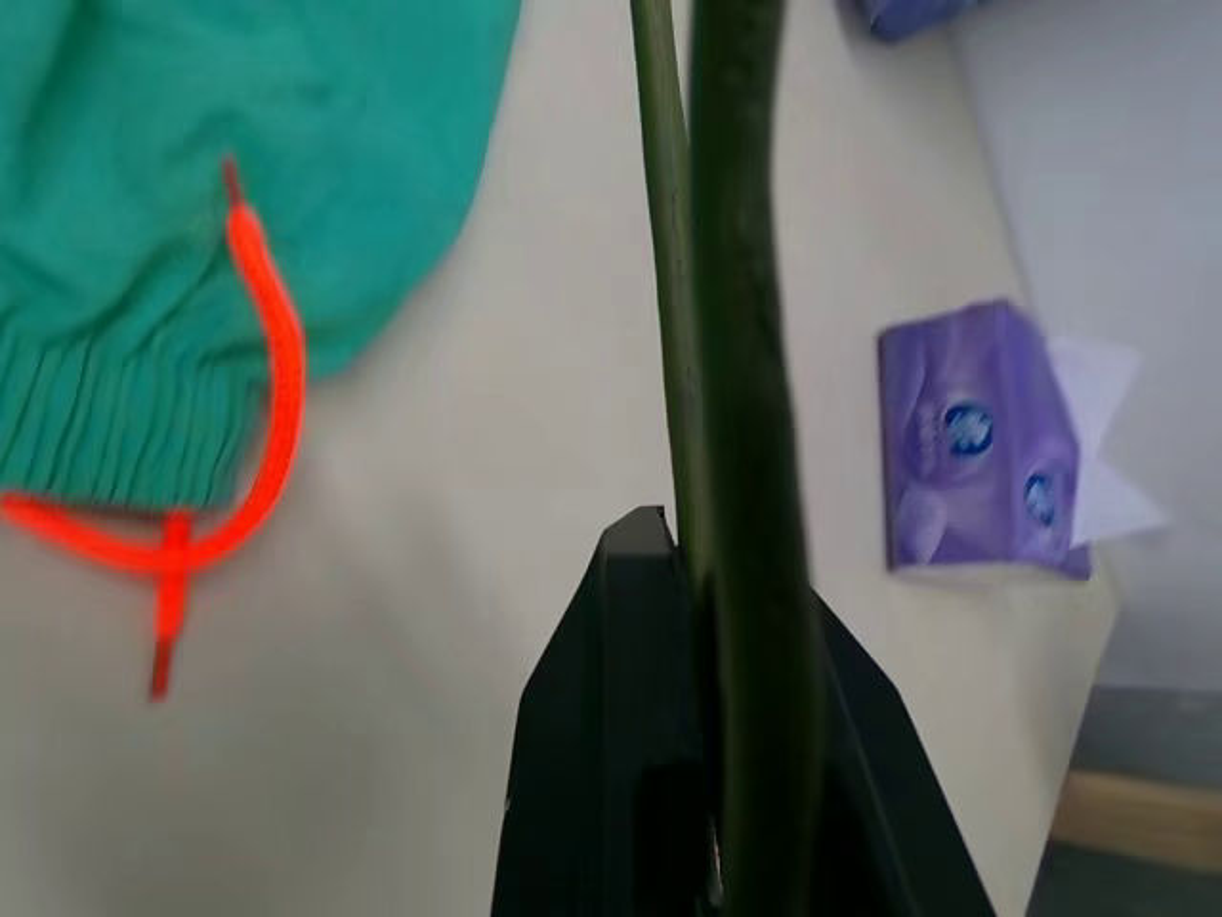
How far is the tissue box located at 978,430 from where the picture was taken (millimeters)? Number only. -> 337
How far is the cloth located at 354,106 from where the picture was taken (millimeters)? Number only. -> 159
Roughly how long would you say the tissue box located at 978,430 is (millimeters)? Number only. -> 118
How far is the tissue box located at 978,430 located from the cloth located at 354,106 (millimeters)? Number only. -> 289
